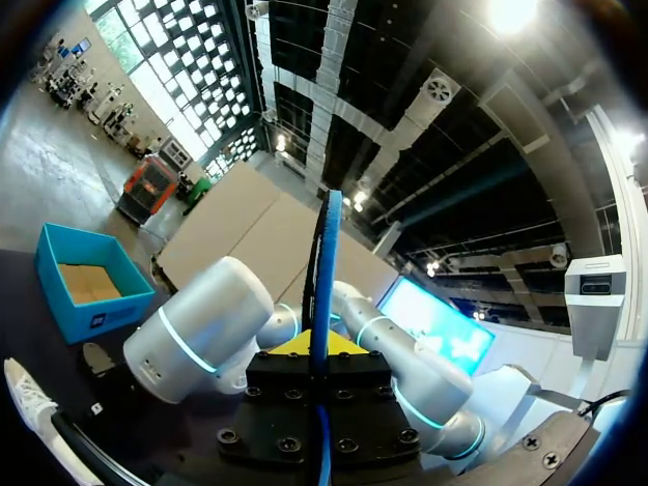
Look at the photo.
**What depth would a depth sensor at the camera report for pixel (x=413, y=321), in cm? Roughly is fine. Use a full sentence.**
In camera coordinates, pixel (x=413, y=321) has a depth of 165 cm.

**So which is further, pixel (x=399, y=301) or pixel (x=500, y=253)? Use a full sentence.**
Comparing how far pixel (x=399, y=301) and pixel (x=500, y=253) are from the camera, the farther is pixel (x=500, y=253).

**Report the depth value at pixel (x=486, y=286). Use cm. Roughly is fine. Use a full sentence.**
The estimated depth of pixel (x=486, y=286) from the camera is 699 cm.

